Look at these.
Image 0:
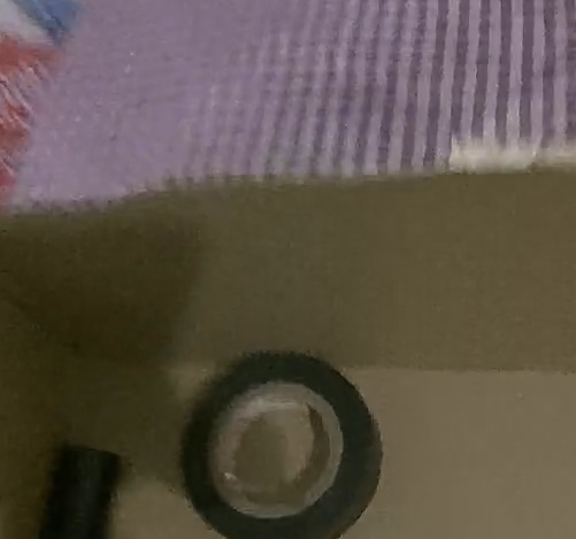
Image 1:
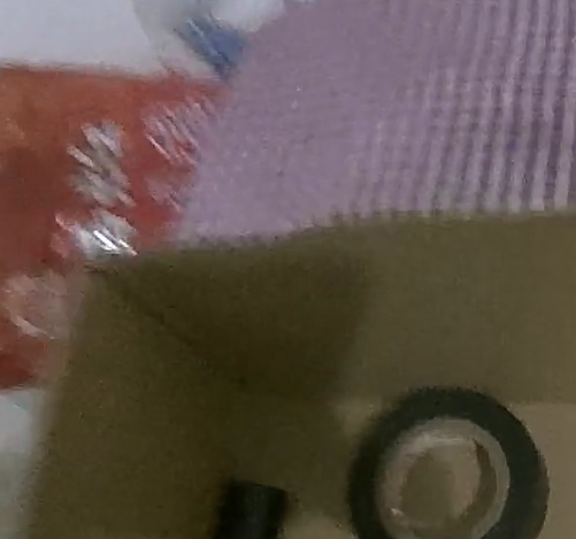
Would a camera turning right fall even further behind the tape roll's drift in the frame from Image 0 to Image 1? No
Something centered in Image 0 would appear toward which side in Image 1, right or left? Right
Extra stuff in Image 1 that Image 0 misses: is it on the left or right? Left
